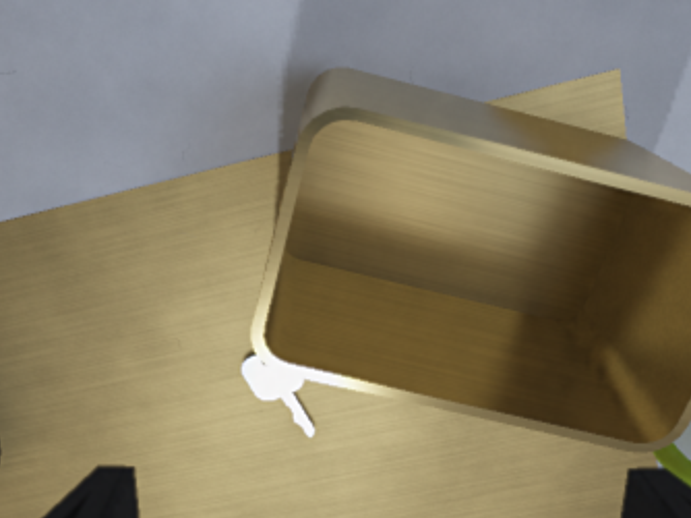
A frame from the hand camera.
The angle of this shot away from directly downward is 24°.
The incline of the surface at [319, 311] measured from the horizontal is 90°.
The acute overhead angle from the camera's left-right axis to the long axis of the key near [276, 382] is 64°.
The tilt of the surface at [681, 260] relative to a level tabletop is 90°.
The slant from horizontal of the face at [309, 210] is 0°.
